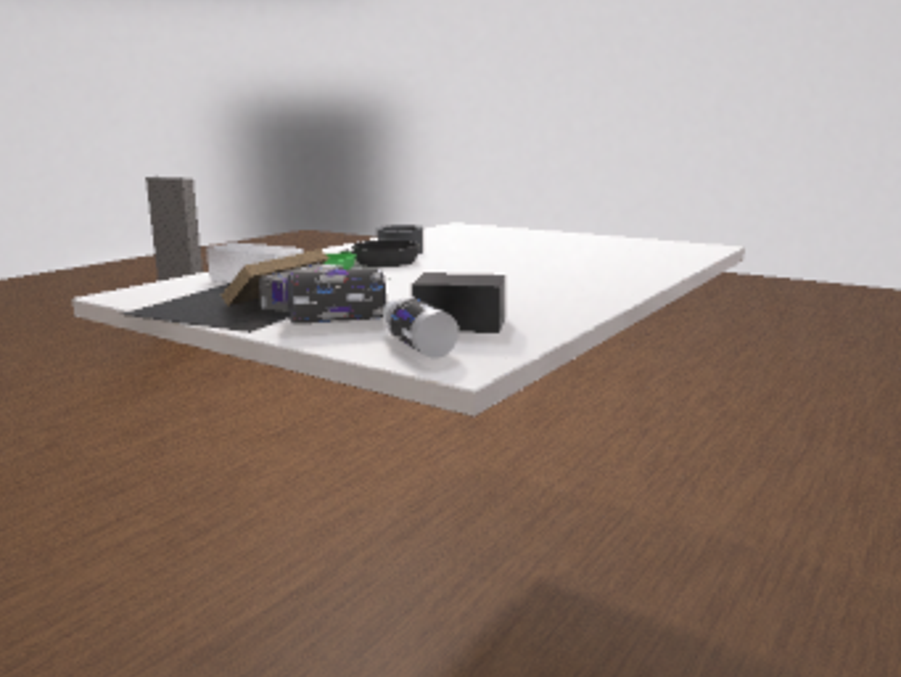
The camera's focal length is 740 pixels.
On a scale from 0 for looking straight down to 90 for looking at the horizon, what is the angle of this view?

74 degrees

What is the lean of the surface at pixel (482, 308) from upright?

0 degrees

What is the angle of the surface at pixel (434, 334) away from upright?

1 degree

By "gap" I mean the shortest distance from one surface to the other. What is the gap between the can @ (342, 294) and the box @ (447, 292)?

4 cm

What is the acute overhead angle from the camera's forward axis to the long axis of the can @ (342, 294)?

75 degrees

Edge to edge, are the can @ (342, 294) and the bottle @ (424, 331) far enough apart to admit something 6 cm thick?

No

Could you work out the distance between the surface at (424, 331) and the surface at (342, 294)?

18 cm

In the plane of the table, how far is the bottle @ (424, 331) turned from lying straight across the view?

63 degrees

